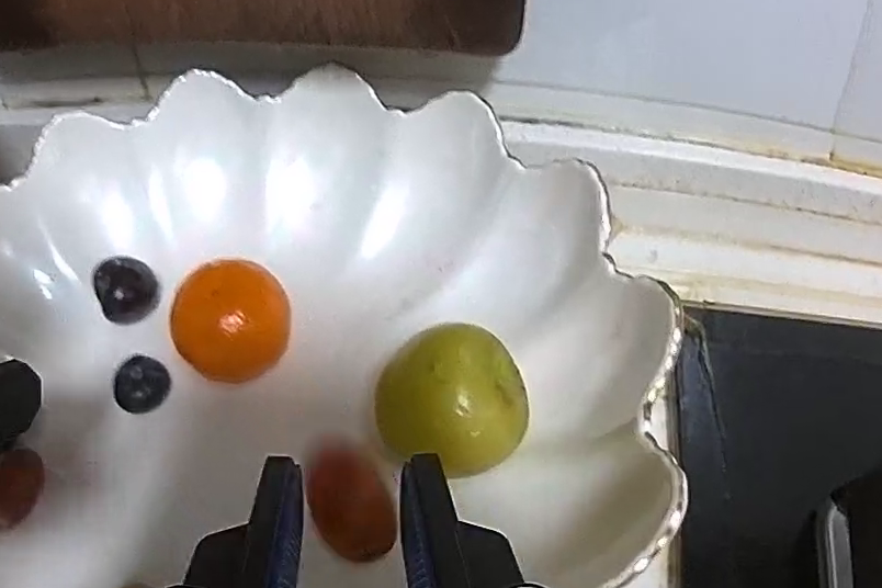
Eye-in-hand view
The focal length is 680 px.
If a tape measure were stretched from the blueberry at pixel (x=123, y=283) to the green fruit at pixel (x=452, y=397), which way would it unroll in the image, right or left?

Right.

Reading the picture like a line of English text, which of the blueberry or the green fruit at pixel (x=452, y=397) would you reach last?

The green fruit.

